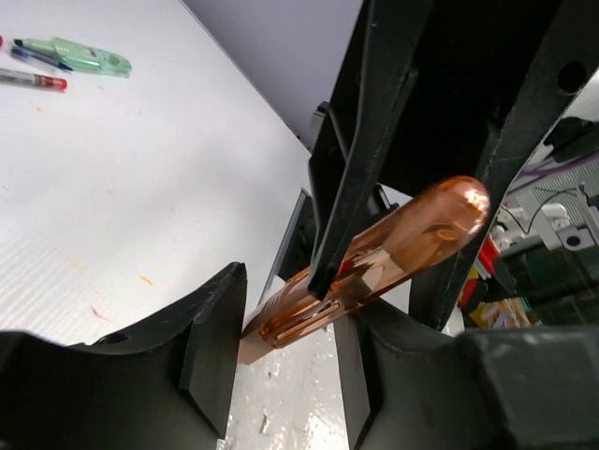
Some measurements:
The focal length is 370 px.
(1) Pixel (x=264, y=53) or pixel (x=359, y=383), which one's closer?
Solution: Pixel (x=359, y=383) is in front.
(2) Guess how far pixel (x=13, y=311) is from the lens. Report lengths in m.
Solution: I'd estimate 0.242 metres.
(3) What distance is pixel (x=349, y=30) from the camera at? Report lengths in m.
Solution: 0.632 metres, roughly.
(4) From where this photo was taken, how far away is pixel (x=68, y=23)? Report lengths in m.
Solution: Roughly 0.393 metres.
(5) Which is nearer in depth, pixel (x=76, y=254) or pixel (x=529, y=142)?
Solution: Pixel (x=529, y=142) is the nearer one.
